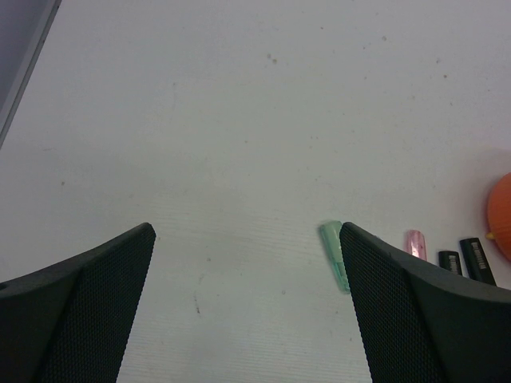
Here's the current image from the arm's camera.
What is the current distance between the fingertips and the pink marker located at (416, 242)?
About 30.8 cm from the pink marker located at (416, 242).
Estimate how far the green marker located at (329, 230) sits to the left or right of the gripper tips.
9.1 cm to the right, approximately.
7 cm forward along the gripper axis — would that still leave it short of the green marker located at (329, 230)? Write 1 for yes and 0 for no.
1
